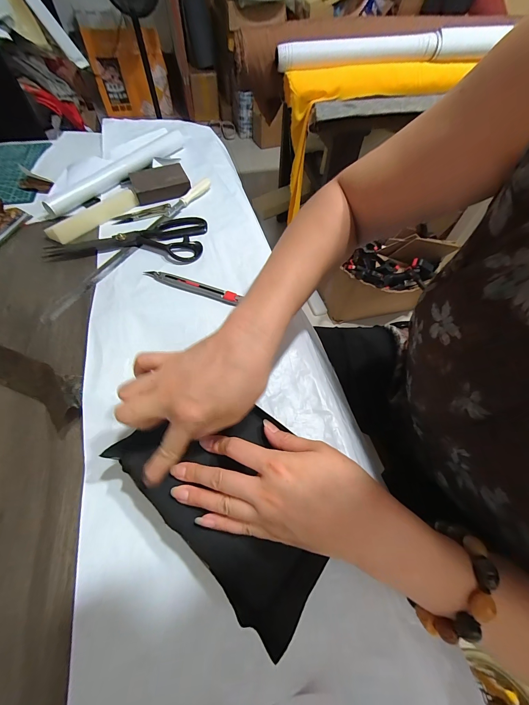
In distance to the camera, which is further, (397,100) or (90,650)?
(397,100)

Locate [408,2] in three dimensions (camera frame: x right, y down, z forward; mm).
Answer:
(844, -2054, 1664)

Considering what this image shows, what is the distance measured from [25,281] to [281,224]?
1.359m

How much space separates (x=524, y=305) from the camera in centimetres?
17.9

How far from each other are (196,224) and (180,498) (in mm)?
416

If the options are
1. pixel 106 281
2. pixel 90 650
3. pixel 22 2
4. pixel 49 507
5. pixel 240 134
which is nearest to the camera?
pixel 90 650

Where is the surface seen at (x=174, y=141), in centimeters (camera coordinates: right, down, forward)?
(-19.1, -45.0, 60.4)

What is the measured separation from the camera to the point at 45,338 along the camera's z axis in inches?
14.23

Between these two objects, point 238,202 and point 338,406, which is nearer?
point 338,406

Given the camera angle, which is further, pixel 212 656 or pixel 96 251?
pixel 96 251

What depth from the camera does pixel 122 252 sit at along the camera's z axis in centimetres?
45.3

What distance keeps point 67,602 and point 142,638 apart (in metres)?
0.070

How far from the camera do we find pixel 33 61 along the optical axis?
107.1cm

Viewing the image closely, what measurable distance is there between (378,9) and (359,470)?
246.9cm

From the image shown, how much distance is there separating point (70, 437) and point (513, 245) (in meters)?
0.415

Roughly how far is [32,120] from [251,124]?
1574mm

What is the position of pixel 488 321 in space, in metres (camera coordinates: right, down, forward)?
(0.159, -0.022, 0.200)

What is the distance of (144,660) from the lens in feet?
0.724

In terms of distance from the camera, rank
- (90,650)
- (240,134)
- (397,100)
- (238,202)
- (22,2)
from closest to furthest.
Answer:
(90,650)
(238,202)
(397,100)
(22,2)
(240,134)

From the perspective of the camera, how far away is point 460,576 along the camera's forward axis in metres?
0.182

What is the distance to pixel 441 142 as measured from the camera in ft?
0.715

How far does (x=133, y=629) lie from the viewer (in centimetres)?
22.9

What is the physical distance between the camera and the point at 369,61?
28.24 inches
